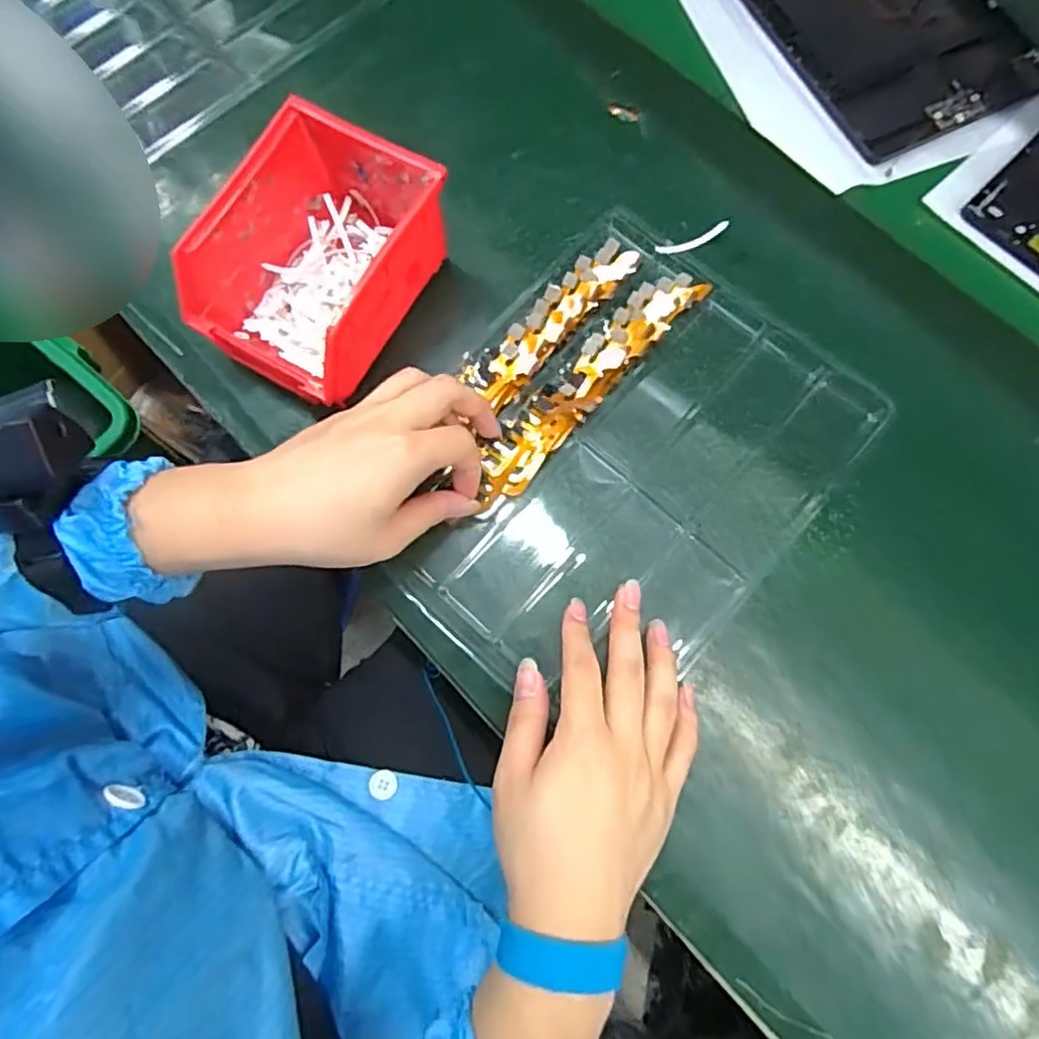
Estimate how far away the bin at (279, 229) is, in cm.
37.2
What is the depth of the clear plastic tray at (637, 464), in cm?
38.2
